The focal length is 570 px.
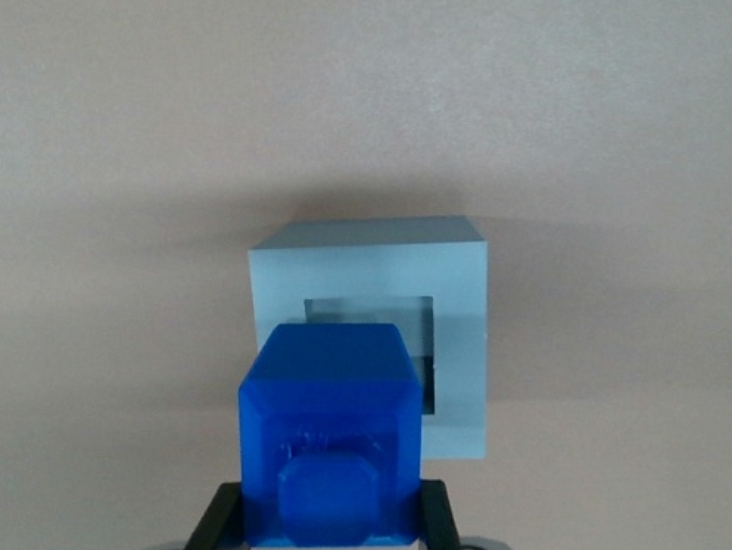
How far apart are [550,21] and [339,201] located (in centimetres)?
12.9

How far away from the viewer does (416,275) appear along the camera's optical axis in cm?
21.4

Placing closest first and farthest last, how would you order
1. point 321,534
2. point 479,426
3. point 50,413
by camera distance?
1. point 321,534
2. point 479,426
3. point 50,413

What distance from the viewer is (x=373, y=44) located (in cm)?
27.3

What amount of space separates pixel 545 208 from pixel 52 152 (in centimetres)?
25.2

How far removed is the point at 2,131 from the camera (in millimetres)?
291

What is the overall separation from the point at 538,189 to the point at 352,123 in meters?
0.097

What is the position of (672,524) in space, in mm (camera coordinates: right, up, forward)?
(176, -143, 316)

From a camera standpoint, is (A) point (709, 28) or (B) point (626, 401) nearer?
(A) point (709, 28)

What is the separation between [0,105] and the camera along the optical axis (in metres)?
0.289

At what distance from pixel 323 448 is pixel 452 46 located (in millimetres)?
206

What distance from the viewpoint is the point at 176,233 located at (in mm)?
298

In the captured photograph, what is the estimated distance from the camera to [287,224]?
287 mm

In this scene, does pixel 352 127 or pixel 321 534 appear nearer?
pixel 321 534

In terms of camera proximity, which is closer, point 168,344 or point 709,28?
point 709,28

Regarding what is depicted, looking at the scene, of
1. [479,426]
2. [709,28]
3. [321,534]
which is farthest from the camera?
[709,28]

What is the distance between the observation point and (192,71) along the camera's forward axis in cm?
28.0

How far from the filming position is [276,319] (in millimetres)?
221

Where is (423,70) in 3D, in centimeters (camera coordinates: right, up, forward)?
(2.7, 9.7, 27.4)

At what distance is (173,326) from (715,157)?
289 mm

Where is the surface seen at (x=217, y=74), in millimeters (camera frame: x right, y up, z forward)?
(-72, 97, 280)

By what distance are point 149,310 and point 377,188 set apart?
140 mm

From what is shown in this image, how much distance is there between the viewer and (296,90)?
0.916 ft
